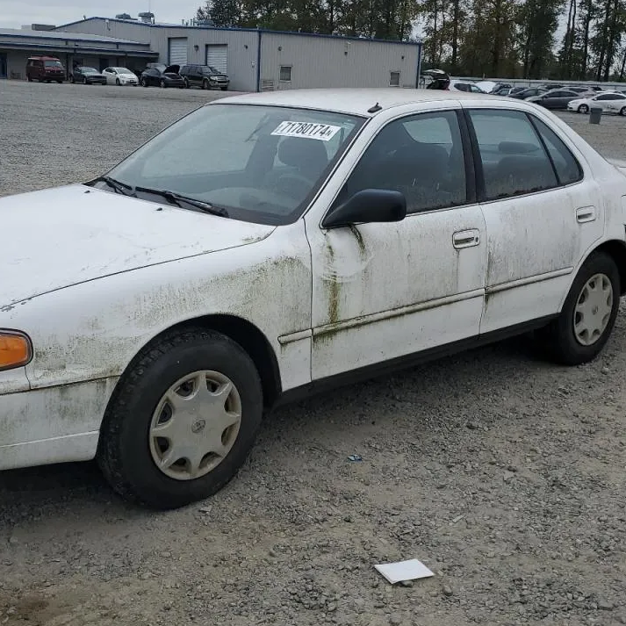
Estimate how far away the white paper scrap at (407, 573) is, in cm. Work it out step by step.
Edge pixels: (373, 566), (434, 574)
True size ≈ 21.9 cm
Size in the image = √((434 − 373)² + (574 − 566)²) = 62 px
Focal length ≈ 900 px
Depth = focal length × true size / size in the image = 900 × 21.9 / 62 = 317.9 cm
